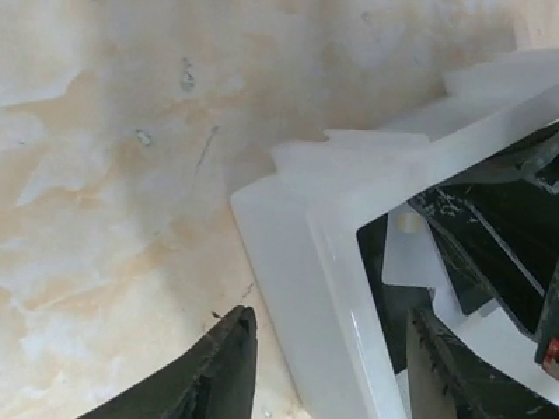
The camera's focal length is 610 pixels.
(1) Camera-wise, the point at 178,265 or the point at 499,37, which is closer?
Solution: the point at 178,265
(2) dist the point at 240,168 to the point at 285,86 (cm)?
Solution: about 3.5 centimeters
(3) Estimate how far from the lens the point at 262,416 is. [cm]
Solution: about 24.2 centimeters
(4) The point at 178,265 and the point at 32,220: distance (cm)?
Solution: about 5.0 centimeters
(5) In this image, which is closer: the point at 325,114 or the point at 32,220?
Solution: the point at 32,220
(6) What distance separates the point at 285,86 from the camera (cm)?
Solution: about 22.8 centimeters
